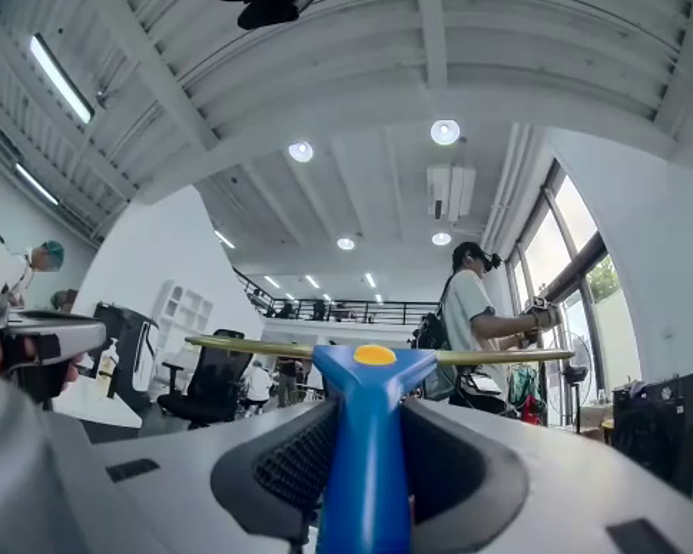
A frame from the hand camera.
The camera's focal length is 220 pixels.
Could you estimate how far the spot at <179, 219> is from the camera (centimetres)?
354.8
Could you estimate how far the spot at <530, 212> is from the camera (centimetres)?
388.0
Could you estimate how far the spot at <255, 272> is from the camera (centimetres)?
893.7
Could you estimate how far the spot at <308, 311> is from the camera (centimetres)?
835.3
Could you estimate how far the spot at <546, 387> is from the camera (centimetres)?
283.3
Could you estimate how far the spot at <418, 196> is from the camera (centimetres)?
550.5
